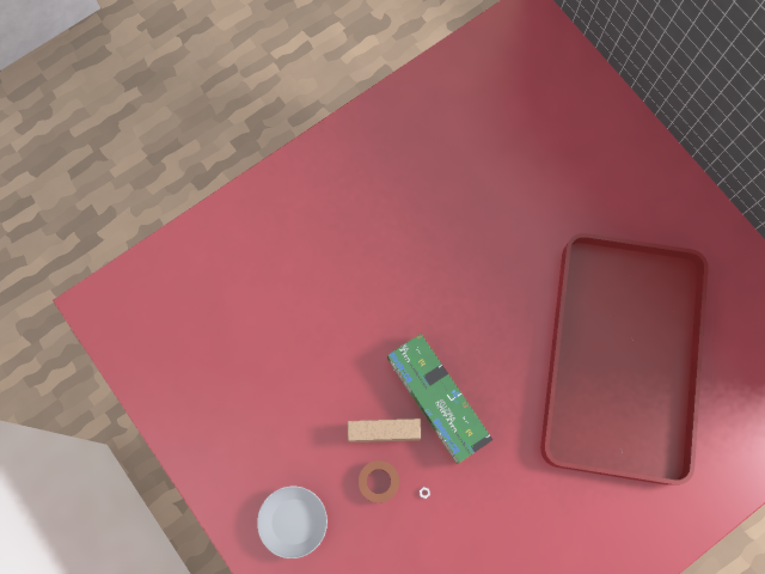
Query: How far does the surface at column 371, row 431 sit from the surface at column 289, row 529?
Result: 6.6 inches
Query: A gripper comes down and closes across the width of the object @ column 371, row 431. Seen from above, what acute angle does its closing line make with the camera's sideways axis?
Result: 88°
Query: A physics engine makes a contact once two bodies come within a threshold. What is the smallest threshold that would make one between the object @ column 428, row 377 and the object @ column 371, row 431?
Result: 0.4 inches
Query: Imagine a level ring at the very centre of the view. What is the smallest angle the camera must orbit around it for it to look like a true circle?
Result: 14°
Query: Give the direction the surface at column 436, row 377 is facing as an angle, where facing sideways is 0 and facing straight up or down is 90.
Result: 90°
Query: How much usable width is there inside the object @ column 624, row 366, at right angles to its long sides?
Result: 7.3 inches
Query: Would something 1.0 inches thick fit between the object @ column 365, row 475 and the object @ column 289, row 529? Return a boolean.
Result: true
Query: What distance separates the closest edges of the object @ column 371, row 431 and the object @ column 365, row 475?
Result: 1.0 inches
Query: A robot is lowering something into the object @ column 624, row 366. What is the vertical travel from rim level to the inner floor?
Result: 1.1 inches
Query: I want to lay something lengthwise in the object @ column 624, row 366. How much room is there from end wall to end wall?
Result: 12.2 inches
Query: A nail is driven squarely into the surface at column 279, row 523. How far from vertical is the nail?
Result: 1°
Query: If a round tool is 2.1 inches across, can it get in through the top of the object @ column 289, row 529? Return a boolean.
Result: true
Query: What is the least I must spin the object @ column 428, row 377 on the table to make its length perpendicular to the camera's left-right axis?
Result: 33°
